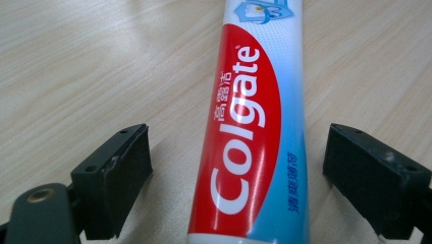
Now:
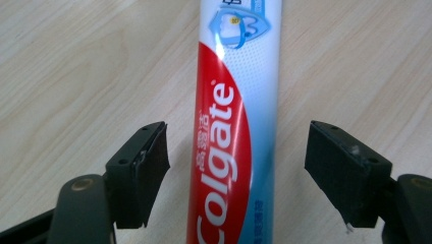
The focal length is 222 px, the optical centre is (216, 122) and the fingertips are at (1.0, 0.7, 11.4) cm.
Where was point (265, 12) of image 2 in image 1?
[288, 5]
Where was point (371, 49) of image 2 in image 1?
[391, 54]
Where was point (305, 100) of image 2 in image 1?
[328, 91]
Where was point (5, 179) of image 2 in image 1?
out of view
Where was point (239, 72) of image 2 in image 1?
[264, 39]
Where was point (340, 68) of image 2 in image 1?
[362, 67]
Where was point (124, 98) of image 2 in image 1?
[139, 76]
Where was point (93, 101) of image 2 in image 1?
[106, 76]
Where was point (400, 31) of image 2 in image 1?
[417, 42]
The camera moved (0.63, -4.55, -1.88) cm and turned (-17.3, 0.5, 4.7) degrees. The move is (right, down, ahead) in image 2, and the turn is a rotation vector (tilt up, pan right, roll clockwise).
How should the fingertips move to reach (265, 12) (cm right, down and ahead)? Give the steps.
Same point in image 1: (288, 5)
Lens distortion: small
Without the rotation = (288, 5) rotated by (17.3, -0.5, -4.7) degrees = (289, -108)
Parallax in y = -108 − 12 = -120 px
Pixels from centre = -108 − 122 = -230 px
Depth = (focal length × move down − pixels from centre × move ahead) ÷ parallax = (222 × (-4.55) − (-230) × (-1.88)) ÷ (-120) = (-1010.1 − 432.4) ÷ (-120) = -1442.5 ÷ (-120) = 12.0 cm
Right of the camera = (x − centre x) × depth ÷ focal length = (265 − 216) × 12.0 ÷ 222 = 2.6 cm
Down from the camera = (y − centre y) × depth ÷ focal length = (12 − 122) × 12.0 ÷ 222 = -5.9 cm
Offset = (right, down, depth) − fingertips = (2.6, -5.9, 12.0) − (1.0, 0.7, 11.4) = (1.6, -6.6, 0.6) cm
Between the fingers? no
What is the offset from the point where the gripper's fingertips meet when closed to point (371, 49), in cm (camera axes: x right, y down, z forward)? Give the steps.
Same point in image 1: (391, 54)
Lens distortion: small
Without the rotation = (391, 54) rotated by (17.3, -0.5, -4.7) degrees = (407, -46)
Parallax in y = -46 − 49 = -95 px
Pixels from centre = -46 − 122 = -168 px
Depth = (focal length × move down − pixels from centre × move ahead) ÷ parallax = (222 × (-4.55) − (-168) × (-1.88)) ÷ (-95) = (-1010.1 − 315.84) ÷ (-95) = -1325.94 ÷ (-95) = 14.0 cm
Right of the camera ≈ 9.9 cm
Down from the camera ≈ -4.7 cm
Offset = (right, down, depth) − fingertips = (9.9, -4.7, 14.0) − (1.0, 0.7, 11.4) = (8.9, -5.4, 2.6) cm
Between the fingers? no
